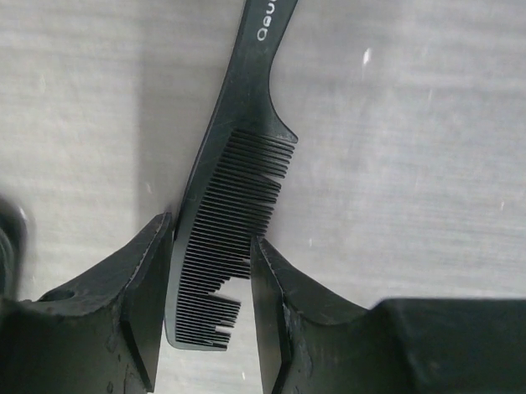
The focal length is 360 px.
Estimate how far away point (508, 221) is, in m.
0.143
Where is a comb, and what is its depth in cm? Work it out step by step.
Position in the image: (233, 194)
Opposite edges: (195, 160), (280, 188)
Apparent size = √((280 - 195)² + (188 - 160)²) = 89 px
True size ≈ 3.5 cm
Distance = focal length · true size / apparent size = 360 · 3.5 / 89 = 14.2 cm
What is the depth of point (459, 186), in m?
0.138
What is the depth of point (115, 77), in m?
0.127
